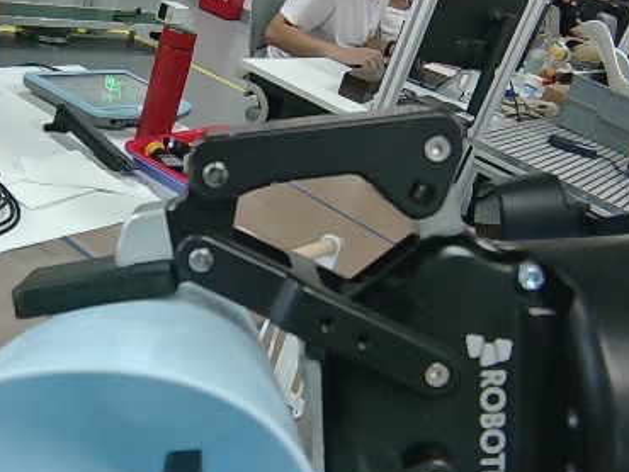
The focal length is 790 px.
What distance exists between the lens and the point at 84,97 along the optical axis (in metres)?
1.448

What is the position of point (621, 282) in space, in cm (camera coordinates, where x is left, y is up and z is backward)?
(-6.5, -1.0, -17.7)

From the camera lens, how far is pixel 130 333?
148mm

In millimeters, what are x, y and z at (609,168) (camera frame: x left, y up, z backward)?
(-754, 174, -2113)

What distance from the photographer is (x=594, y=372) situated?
6.52 inches

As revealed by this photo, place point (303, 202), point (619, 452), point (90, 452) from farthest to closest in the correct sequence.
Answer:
point (303, 202) > point (90, 452) > point (619, 452)

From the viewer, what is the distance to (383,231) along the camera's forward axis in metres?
1.236

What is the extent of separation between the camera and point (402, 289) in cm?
18.1

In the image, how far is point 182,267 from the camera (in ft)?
0.564

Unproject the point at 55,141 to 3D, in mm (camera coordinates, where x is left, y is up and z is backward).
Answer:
(440, 160, -1302)

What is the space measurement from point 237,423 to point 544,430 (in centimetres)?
6.8

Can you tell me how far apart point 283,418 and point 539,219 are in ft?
0.471

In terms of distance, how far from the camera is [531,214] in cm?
26.1

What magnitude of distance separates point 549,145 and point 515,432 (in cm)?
208.3

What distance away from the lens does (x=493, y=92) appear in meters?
1.928

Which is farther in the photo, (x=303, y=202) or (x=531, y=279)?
(x=303, y=202)

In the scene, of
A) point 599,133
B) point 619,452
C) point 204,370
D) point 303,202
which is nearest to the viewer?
point 204,370

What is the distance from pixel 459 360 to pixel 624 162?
7.370ft

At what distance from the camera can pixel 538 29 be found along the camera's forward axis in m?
1.891

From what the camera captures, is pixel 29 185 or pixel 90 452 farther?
pixel 29 185

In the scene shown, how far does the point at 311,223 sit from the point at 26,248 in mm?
456

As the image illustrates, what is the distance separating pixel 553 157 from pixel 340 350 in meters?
1.984
